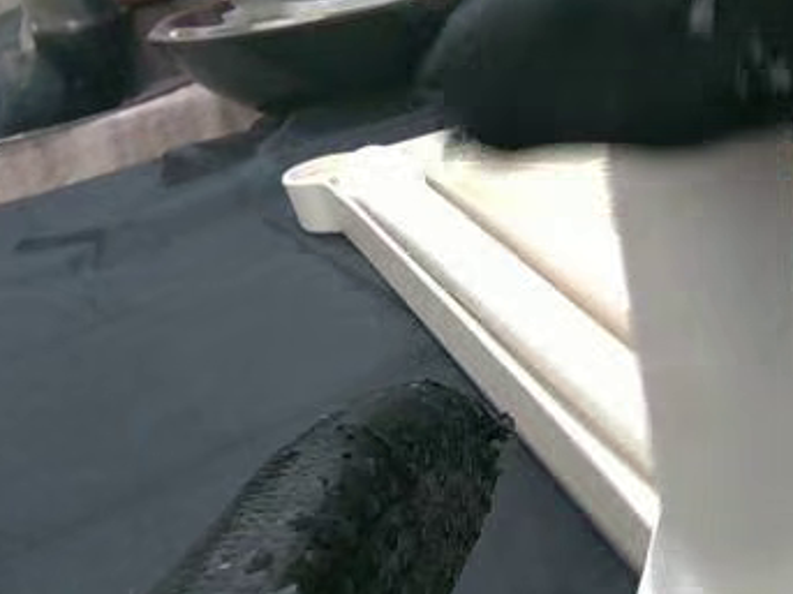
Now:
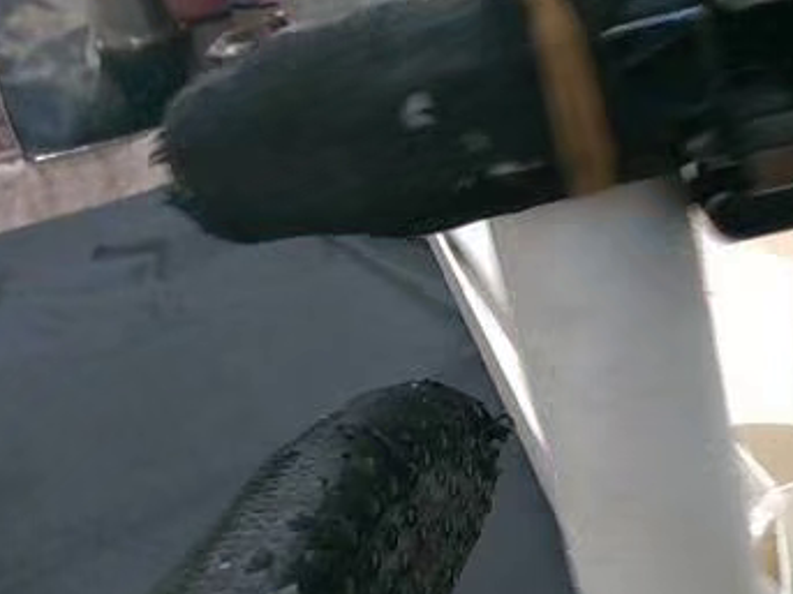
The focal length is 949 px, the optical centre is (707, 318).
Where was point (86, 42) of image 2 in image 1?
[20, 25]
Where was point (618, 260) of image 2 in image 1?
moved
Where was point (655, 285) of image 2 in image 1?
moved
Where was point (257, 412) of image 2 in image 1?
[196, 406]
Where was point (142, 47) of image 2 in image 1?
[79, 31]
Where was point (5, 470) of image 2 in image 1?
out of view
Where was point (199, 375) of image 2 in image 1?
[136, 369]
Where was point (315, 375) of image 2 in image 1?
[257, 367]
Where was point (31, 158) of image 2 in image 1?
out of view
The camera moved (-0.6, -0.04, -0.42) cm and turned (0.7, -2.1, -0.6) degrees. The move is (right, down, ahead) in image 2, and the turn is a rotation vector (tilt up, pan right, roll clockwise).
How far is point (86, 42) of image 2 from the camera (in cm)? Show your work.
Match in image 1: (20, 25)
Lens distortion: small
Without the rotation = (20, 25) rotated by (-0.7, 2.1, 0.6) degrees = (77, 38)
Shift in x = 77 - 86 = -9 px, too small to triangulate
Depth: about 96.5 cm
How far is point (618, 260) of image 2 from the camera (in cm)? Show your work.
Match in image 1: it moved, so can't triangulate
Depth: about 14.1 cm
